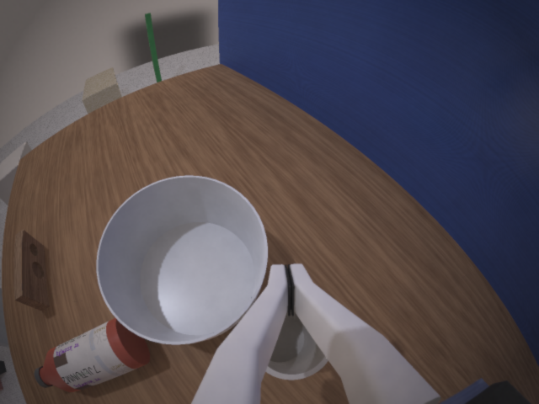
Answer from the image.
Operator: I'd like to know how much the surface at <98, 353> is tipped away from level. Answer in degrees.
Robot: Roughly 9 deg
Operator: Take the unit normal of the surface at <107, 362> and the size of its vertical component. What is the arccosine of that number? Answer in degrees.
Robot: Roughly 33 deg
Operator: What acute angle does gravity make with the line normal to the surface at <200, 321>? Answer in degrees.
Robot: Roughly 0 deg
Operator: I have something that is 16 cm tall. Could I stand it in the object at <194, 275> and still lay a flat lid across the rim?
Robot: No
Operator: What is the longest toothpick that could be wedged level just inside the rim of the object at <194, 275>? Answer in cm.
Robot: Roughly 17 cm
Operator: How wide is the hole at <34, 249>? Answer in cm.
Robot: Roughly 2 cm
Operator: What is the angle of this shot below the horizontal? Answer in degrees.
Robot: Roughly 54 deg
